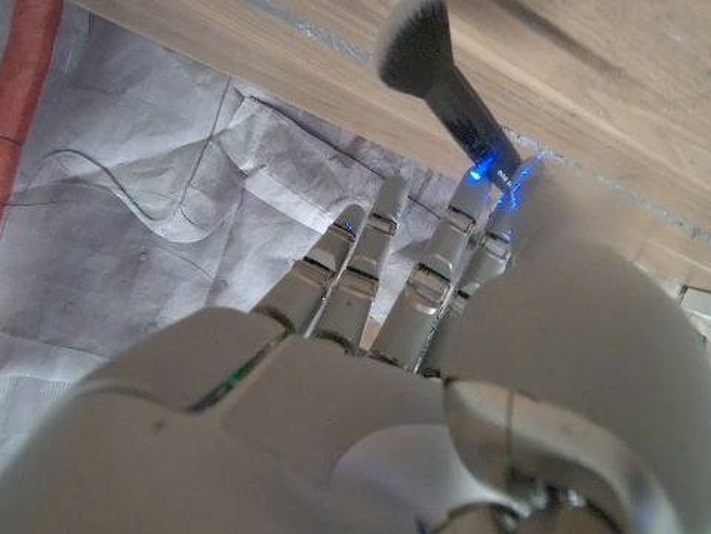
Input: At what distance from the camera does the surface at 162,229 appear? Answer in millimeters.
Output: 494
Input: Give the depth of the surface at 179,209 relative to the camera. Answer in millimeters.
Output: 494
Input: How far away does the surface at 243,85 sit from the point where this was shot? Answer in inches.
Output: 18.7
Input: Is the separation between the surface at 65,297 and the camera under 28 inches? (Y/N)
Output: Y
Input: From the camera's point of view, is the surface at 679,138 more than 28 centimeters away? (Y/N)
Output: N
